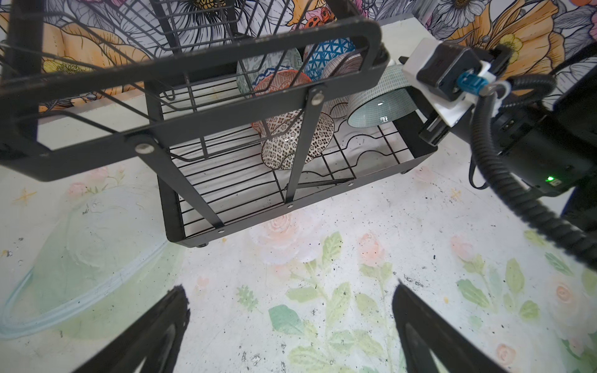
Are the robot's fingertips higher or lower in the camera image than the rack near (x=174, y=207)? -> Lower.
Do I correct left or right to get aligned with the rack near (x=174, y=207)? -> Left.
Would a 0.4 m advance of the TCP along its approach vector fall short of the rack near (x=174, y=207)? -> nope
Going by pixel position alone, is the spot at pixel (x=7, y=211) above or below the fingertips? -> Above.
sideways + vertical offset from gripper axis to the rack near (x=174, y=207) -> 0.162 m left, then 0.078 m down.
